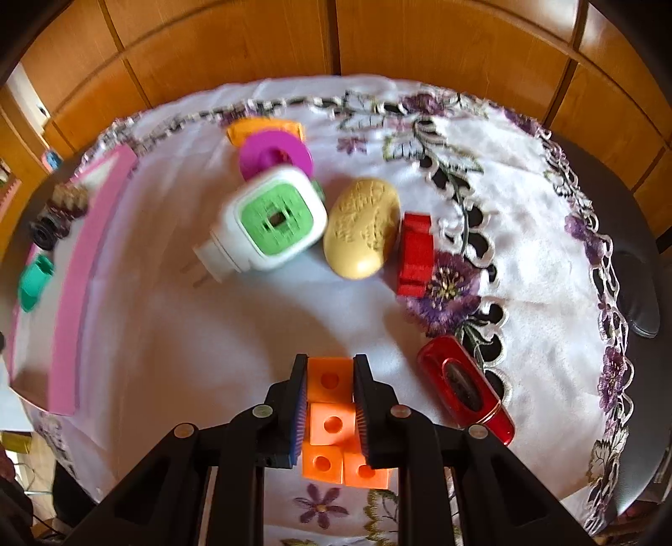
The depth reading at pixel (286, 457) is 0.062 metres.
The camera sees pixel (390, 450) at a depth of 0.062 metres.
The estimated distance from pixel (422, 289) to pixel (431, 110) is 0.228 metres.
